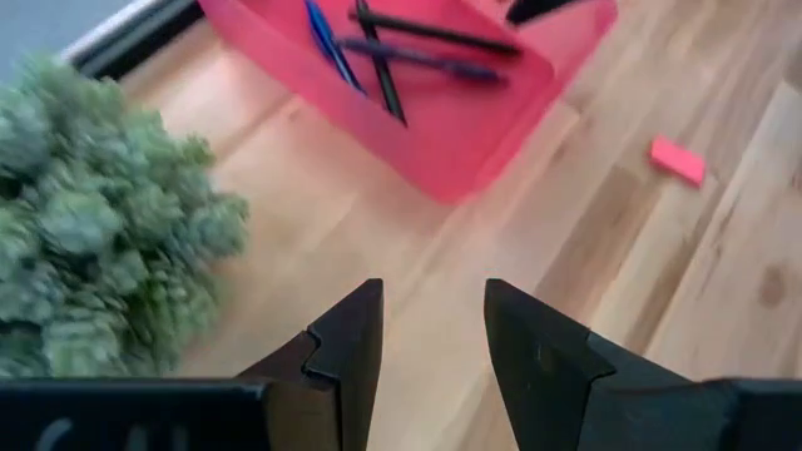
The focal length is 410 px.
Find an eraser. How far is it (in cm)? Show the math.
Position in the image: (674, 158)
Edges: (652, 146), (704, 174)
Size in pixels = √((704 − 652)² + (174 − 146)²) = 59 px
True size ≈ 4.8 cm
Distance from the camera = focal length × true size / size in pixels = 410 × 4.8 / 59 = 33.4 cm
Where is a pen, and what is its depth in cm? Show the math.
Position in the image: (466, 69)
Edges: (337, 41), (504, 78)
Size in pixels = √((504 − 337)² + (78 − 41)²) = 171 px
True size ≈ 13.4 cm
Distance from the camera = focal length × true size / size in pixels = 410 × 13.4 / 171 = 32.1 cm
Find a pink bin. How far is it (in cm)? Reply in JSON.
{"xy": [471, 119], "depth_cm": 31.7}
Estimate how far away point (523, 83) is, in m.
0.334
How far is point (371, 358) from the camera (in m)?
0.084
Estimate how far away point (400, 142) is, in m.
0.257
